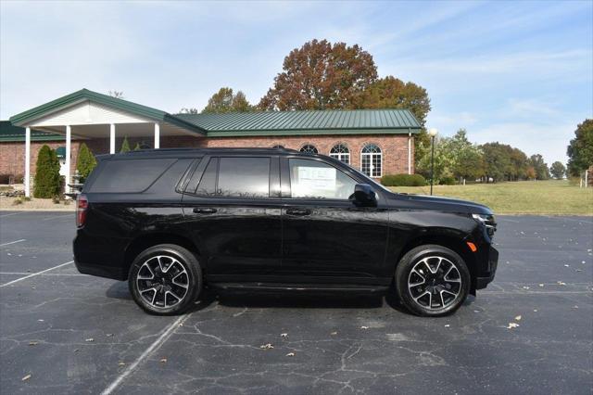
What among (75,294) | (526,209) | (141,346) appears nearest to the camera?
(141,346)

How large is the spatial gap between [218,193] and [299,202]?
0.94 metres

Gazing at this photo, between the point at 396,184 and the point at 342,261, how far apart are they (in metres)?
22.5

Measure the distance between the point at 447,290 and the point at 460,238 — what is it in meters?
0.59

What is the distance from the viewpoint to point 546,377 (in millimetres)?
3432

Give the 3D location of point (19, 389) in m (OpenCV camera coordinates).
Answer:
(-2.04, 1.42, 3.26)

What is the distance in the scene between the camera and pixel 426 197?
16.7 ft

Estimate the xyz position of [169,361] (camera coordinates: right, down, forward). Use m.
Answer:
(-1.08, 1.39, 3.76)

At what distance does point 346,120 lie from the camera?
30.7 m

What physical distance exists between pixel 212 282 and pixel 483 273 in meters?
3.04

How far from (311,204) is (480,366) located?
2.24m

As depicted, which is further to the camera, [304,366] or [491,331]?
[491,331]

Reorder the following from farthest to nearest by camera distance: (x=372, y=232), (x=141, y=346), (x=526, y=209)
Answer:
(x=526, y=209) > (x=372, y=232) > (x=141, y=346)

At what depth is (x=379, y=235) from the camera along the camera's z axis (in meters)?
4.83

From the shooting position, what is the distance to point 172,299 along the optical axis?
502cm

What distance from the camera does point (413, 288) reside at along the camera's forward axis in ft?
16.2

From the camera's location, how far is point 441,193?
26.2m

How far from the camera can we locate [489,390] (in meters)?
3.22

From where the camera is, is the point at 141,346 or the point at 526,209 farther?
the point at 526,209

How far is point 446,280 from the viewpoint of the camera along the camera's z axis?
16.1 ft

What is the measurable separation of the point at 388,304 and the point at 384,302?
0.09m

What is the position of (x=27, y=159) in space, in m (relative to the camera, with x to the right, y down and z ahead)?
(-15.56, -2.22, 25.52)
